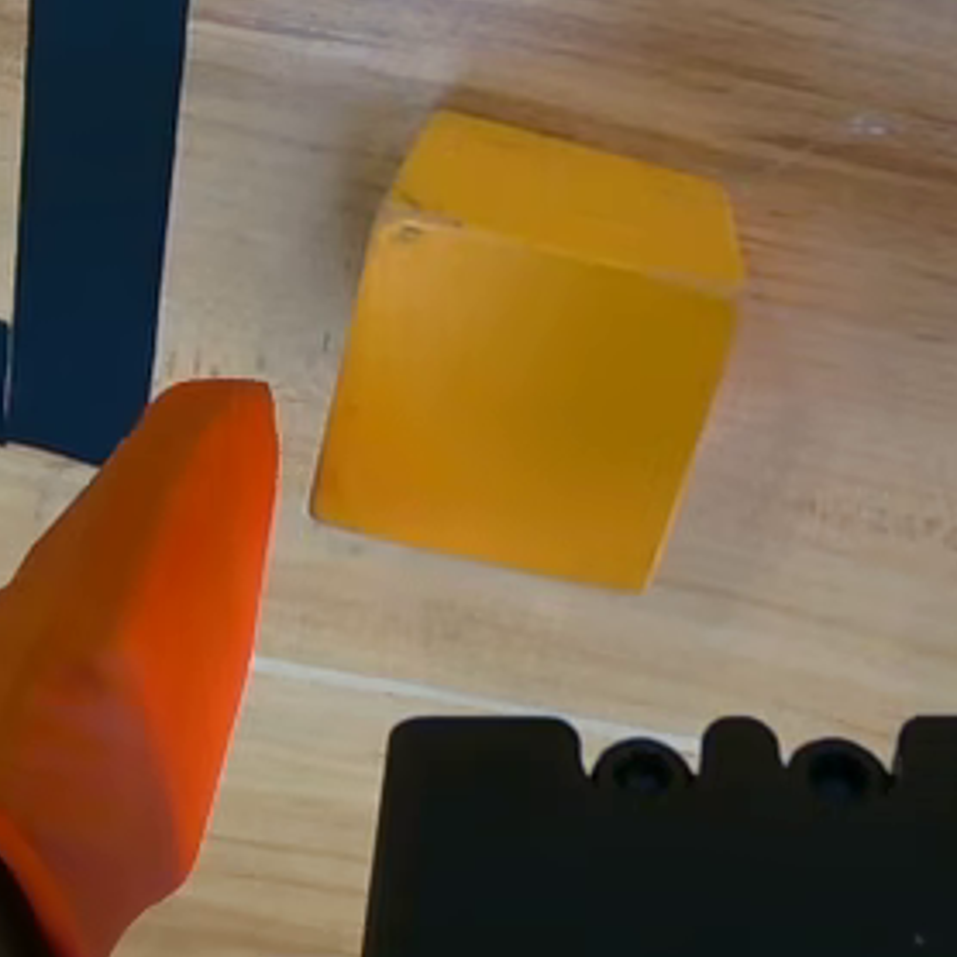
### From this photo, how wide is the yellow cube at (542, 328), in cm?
Around 3.8 centimeters across.

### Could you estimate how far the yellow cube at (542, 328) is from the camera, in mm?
It's 138 millimeters away.

